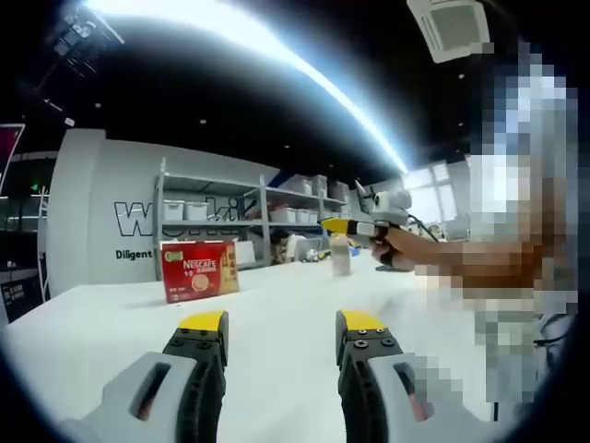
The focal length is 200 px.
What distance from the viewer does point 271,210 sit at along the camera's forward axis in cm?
350.7

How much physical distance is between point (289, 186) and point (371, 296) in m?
3.719

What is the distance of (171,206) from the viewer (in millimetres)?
1893

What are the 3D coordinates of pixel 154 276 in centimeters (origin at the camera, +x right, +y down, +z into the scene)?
(-172.1, 69.6, 200.4)

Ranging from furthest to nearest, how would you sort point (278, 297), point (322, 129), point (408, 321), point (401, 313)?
point (322, 129)
point (278, 297)
point (401, 313)
point (408, 321)

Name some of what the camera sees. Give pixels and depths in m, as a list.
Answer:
- pale cup (341,256): 0.704 m
- white table (277,305): 0.432 m
- red Nescafe coffee box (198,269): 0.512 m

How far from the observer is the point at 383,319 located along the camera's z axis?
254 mm

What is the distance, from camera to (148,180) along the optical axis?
2124 millimetres

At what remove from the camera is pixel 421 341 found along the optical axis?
0.158 m

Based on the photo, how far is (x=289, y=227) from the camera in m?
3.304

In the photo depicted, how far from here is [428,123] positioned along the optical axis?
246.4 centimetres

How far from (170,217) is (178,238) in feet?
1.895

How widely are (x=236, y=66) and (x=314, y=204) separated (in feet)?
10.049

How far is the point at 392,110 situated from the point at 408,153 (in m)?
1.851

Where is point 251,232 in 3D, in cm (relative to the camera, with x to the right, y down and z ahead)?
(-61.5, 16.4, 319.6)

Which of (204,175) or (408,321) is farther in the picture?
(204,175)

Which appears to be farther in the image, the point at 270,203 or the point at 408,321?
the point at 270,203

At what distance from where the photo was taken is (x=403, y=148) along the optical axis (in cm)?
343.4
